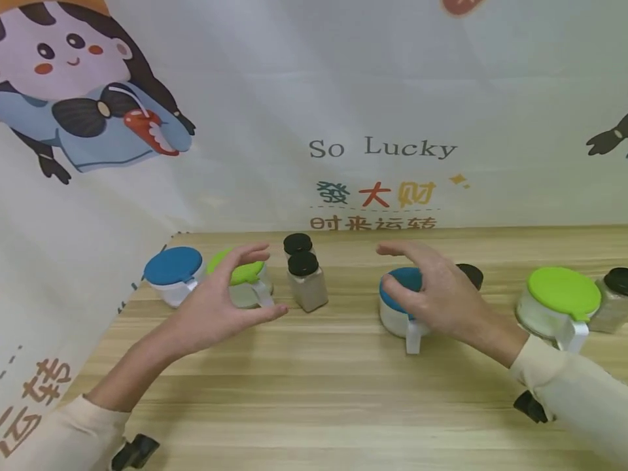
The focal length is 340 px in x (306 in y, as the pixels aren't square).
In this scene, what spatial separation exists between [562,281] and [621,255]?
0.25 m

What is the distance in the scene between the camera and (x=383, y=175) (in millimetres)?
533

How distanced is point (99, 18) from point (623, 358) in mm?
789

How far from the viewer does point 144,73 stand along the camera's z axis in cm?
46.9

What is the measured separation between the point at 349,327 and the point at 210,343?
0.22m

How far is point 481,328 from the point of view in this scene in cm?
30.8

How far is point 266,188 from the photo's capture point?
60.7 centimetres

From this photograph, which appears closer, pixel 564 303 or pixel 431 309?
pixel 431 309

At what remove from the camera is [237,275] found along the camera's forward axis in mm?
499

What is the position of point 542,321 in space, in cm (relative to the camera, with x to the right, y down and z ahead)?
(30.7, 12.9, 42.6)

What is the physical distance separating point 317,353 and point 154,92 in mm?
457

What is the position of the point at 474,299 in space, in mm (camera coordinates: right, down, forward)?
(160, 72, 324)

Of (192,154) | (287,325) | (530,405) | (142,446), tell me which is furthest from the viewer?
(192,154)

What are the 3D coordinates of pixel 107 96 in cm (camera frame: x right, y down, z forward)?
(-28.7, -21.7, 50.7)

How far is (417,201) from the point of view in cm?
57.7

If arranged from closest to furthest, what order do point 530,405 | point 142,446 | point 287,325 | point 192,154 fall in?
1. point 530,405
2. point 142,446
3. point 287,325
4. point 192,154

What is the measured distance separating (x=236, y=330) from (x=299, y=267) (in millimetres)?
162

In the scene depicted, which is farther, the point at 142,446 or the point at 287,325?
the point at 287,325

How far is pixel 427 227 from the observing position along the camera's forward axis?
0.65m

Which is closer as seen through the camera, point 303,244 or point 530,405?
point 530,405

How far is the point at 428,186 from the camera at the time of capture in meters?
0.55

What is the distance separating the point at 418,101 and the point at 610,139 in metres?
0.28

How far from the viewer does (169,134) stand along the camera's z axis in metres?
0.54
